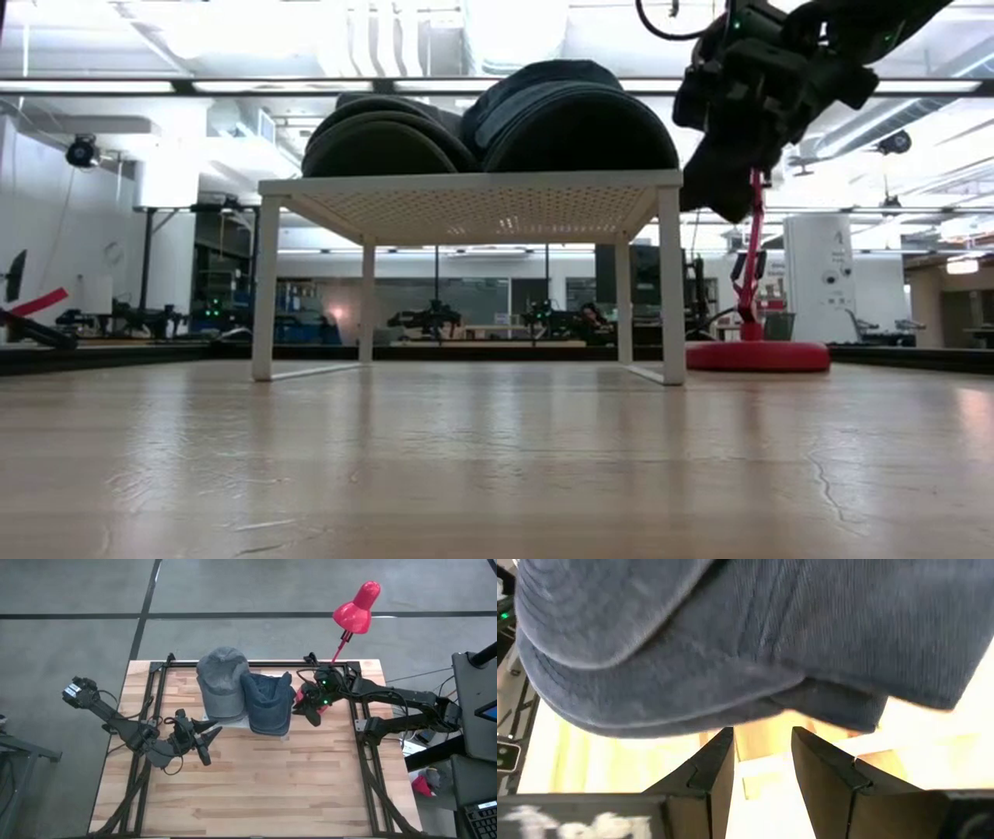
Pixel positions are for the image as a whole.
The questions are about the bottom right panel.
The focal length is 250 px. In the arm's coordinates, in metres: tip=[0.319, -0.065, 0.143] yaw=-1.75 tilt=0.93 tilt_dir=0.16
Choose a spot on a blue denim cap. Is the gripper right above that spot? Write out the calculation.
Blue denim cap: pixel (729, 637)
Where the gripper would land: (822, 789)
Gap right in the picture ≈ 0.002 m
Gap up in the picture ≈ 0.021 m
Picture right, in the arm's axes = (cos(yaw), sin(yaw)) = (cos(-1.75), sin(-1.75)) = (-0.178, -0.984)
Picture up, in the arm's axes = (-sin(yaw), cos(yaw)) = (0.984, -0.178)
Move = gap right × picture right + gap up × picture up = 0.002 × (-0.178, -0.984) + 0.021 × (0.984, -0.178) = (0.020, -0.006) m
New position = tip + move = (0.319, -0.065) + (0.020, -0.006) = (0.339, -0.071) m
Distance to move = √(0.020² + (-0.006)²) = 0.021 m
Lined up (within 0.02 m)? 0.021 ≥ 0.02, so no
